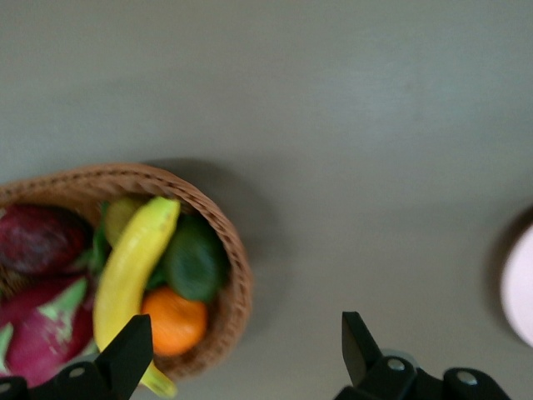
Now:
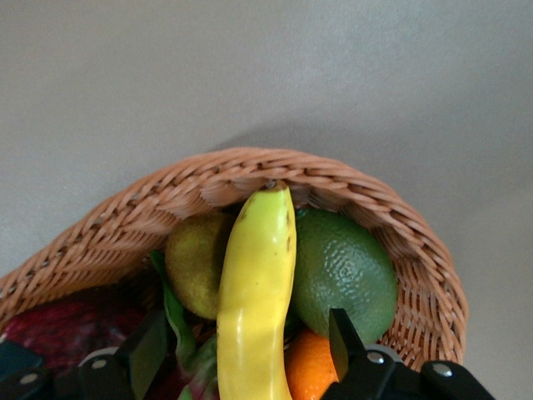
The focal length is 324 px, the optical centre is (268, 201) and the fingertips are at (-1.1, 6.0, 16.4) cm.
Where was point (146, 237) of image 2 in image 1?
[104, 192]
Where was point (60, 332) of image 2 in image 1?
[33, 223]
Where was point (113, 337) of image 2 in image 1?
[61, 238]
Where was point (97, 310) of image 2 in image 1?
[58, 220]
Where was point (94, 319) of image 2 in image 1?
[54, 224]
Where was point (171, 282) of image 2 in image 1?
[104, 223]
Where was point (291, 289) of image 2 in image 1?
[159, 253]
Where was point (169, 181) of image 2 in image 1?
[122, 171]
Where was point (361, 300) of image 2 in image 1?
[194, 276]
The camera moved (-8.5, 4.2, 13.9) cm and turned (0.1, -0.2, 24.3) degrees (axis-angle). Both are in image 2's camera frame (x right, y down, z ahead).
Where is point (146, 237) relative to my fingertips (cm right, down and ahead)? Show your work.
Same point in image 1: (104, 192)
Lens distortion: small, but there's too little parallax to triangulate reliably
Depth: about 20.5 cm
Right of the camera = (x - centre x) * depth / focal length = (146 - 268) * 20.5 / 324 = -7.7 cm
Down from the camera = (y - centre y) * depth / focal length = (237 - 201) * 20.5 / 324 = 2.3 cm
Offset = (right, down, depth) - fingertips = (-7.7, 2.3, 20.5) - (-1.1, 6.0, 16.4) = (-6.6, -3.7, 4.1) cm
Would the fingertips close on that exact spot? no
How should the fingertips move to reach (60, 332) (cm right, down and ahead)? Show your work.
Same point in image 1: (33, 223)
Lens distortion: small, but there's too little parallax to triangulate reliably
Depth: about 15.8 cm
Right of the camera: about -10.3 cm
Down from the camera: about 6.5 cm
Offset = (right, down, depth) - fingertips = (-10.3, 6.5, 15.8) - (-1.1, 6.0, 16.4) = (-9.2, 0.5, -0.6) cm
Would the fingertips close on that exact spot? no
